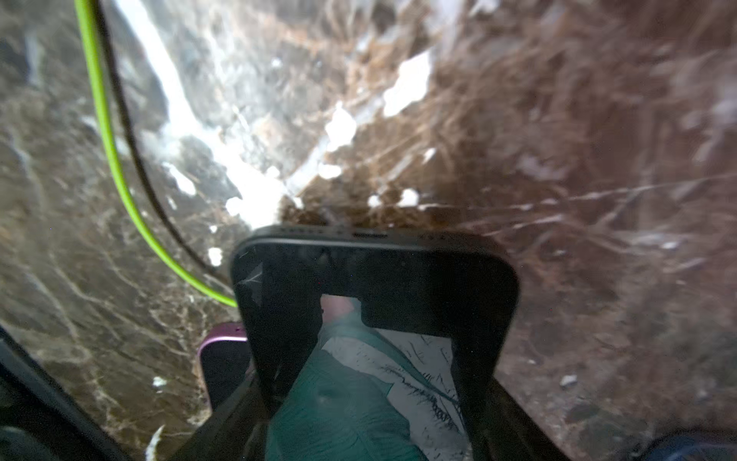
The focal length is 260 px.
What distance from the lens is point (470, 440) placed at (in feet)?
0.241

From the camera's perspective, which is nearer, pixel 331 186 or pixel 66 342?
pixel 331 186

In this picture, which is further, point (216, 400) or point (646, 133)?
point (216, 400)

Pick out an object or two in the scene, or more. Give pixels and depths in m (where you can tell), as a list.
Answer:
- purple-edged phone (223, 351): 0.098 m
- green cord (108, 138)
- black phone (375, 275)

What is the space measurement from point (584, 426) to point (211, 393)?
18.6 centimetres

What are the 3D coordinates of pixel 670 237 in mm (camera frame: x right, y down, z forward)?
(103, 0, 87)

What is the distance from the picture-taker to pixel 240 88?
0.066 metres

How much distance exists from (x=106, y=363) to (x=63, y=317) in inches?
0.99

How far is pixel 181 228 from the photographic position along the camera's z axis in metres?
0.082

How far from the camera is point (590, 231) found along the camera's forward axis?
3.37 inches

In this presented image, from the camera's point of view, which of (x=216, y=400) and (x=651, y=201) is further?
(x=216, y=400)

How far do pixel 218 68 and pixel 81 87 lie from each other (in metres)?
0.035

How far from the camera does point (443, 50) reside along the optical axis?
0.206ft

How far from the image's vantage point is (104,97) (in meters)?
0.063

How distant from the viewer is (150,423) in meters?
0.128

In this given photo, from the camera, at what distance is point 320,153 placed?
2.87 inches

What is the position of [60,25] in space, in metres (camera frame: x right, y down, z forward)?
(-0.070, -0.045, 0.059)

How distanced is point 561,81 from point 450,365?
0.243 feet
